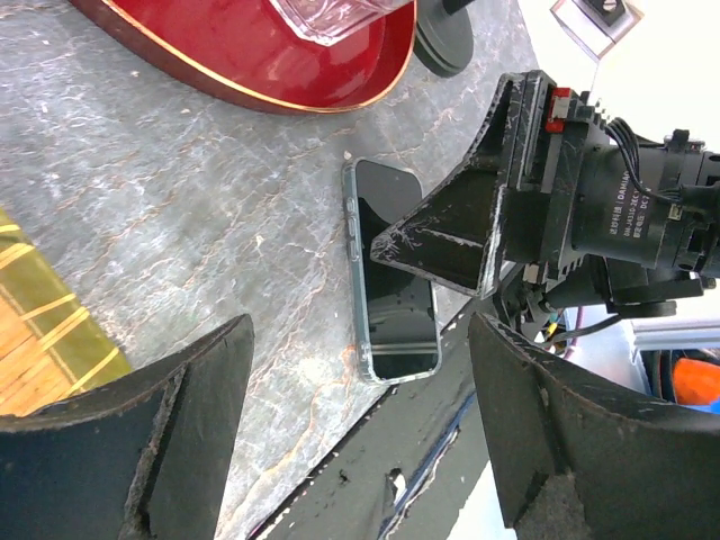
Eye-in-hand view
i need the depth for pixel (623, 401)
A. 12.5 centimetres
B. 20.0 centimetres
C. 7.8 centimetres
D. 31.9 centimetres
C

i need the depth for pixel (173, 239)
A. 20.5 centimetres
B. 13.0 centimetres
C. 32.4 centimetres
A

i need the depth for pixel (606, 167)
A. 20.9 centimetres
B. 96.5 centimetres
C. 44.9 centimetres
A

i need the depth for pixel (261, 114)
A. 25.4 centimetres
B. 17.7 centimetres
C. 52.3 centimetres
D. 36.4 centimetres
A

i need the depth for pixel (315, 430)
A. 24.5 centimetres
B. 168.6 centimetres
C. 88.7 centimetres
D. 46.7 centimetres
A

